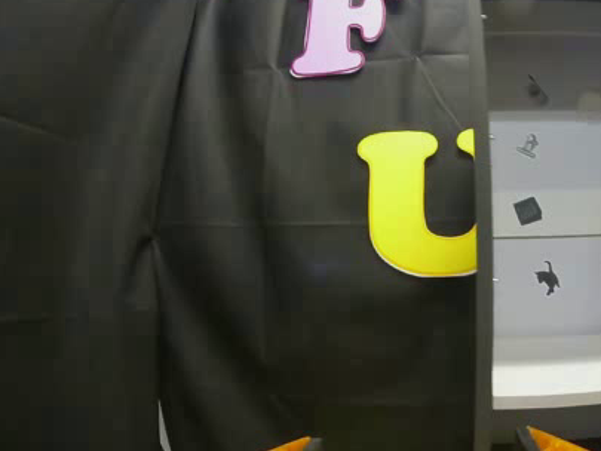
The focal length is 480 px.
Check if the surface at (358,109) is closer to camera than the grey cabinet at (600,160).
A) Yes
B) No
B
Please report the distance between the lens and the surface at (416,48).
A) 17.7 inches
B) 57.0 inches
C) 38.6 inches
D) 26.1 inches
C
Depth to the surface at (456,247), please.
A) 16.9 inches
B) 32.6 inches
B
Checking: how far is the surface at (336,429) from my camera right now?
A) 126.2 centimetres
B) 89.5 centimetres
B
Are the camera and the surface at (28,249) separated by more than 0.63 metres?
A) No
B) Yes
B
